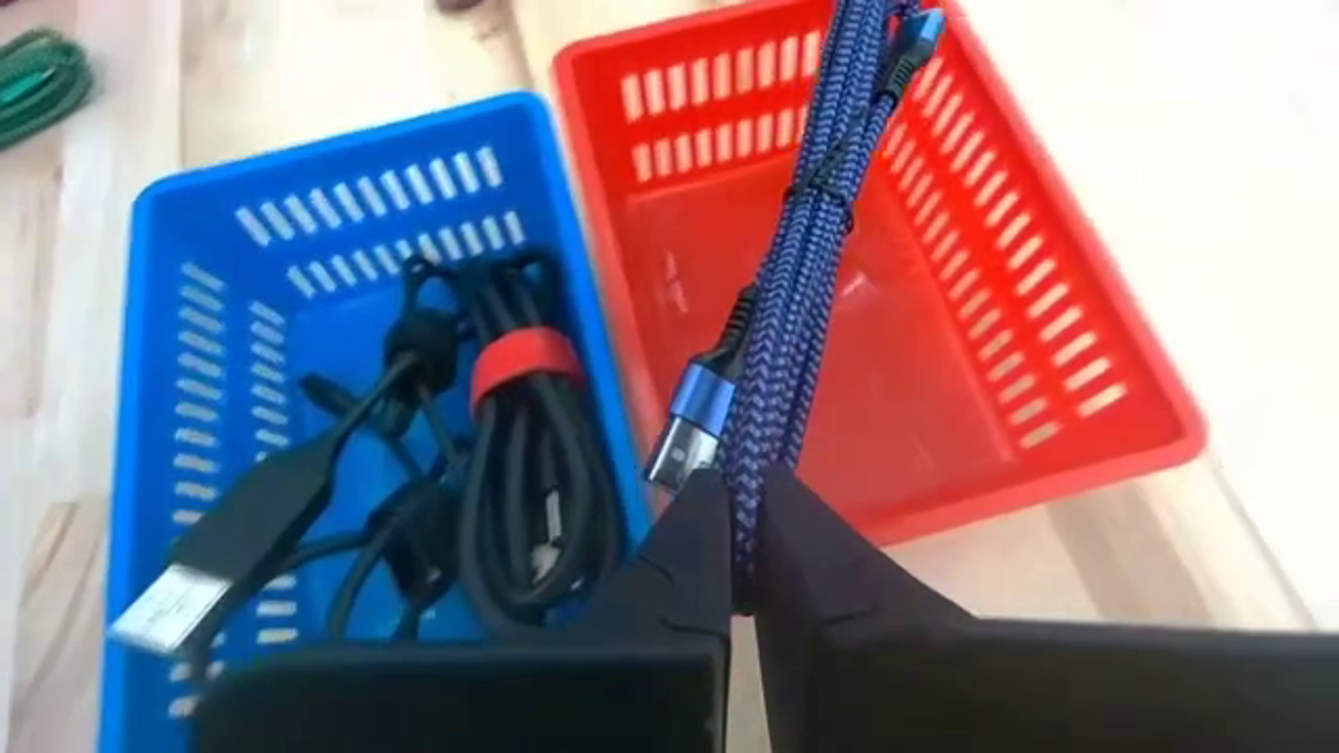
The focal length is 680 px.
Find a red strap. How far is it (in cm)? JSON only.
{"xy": [532, 348], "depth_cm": 16.4}
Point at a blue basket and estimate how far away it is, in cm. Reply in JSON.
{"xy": [277, 233], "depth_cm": 19.9}
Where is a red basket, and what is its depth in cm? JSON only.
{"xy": [1007, 400], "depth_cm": 19.3}
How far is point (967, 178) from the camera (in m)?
0.192
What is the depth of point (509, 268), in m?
0.191
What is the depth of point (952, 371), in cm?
20.5
